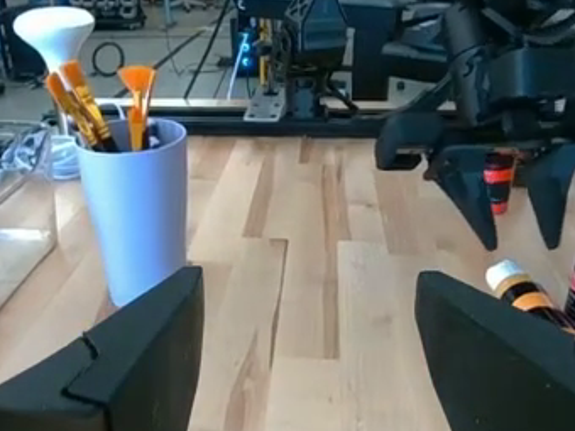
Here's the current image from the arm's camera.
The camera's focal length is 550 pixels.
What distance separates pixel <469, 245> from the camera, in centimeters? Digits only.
39.4
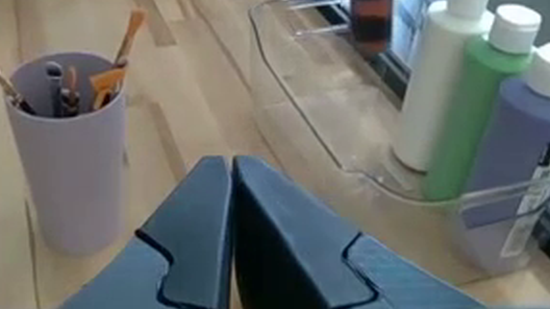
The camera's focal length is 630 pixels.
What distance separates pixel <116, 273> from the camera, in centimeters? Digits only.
6.6
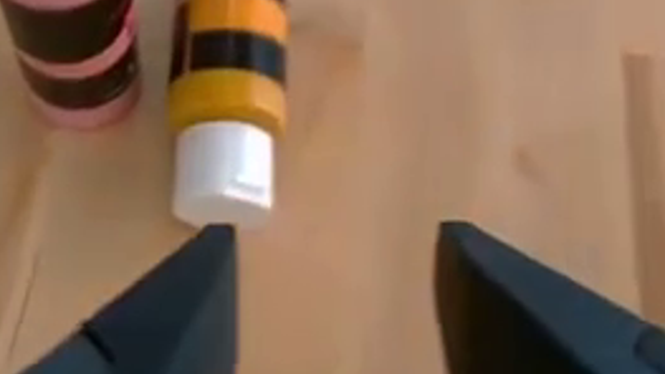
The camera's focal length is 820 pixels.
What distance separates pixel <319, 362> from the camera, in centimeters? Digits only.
22.6
